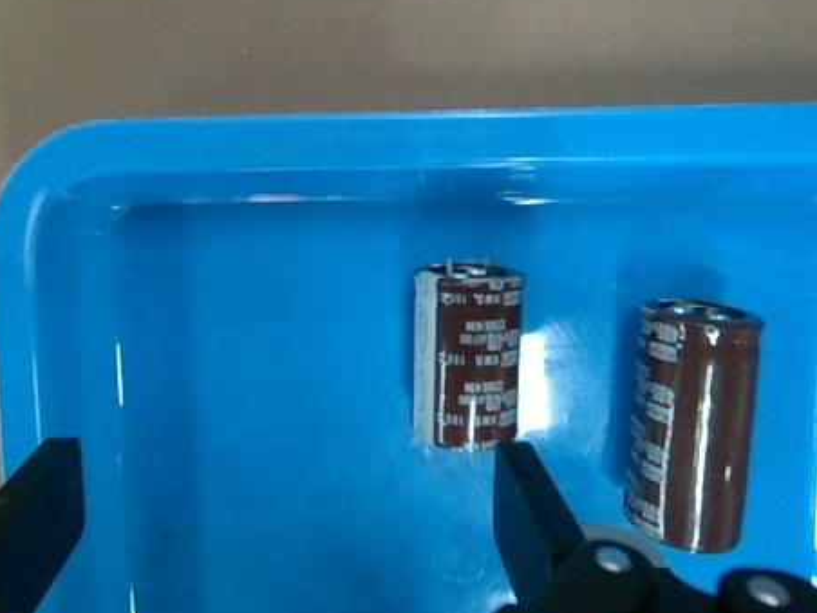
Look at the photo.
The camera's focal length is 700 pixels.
From the camera's view, which way would the dark brown capacitor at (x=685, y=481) have to be slid to move it toward the gripper, left or right?
left
Would the dark brown capacitor survive a crop that discards the left half of the image?
yes
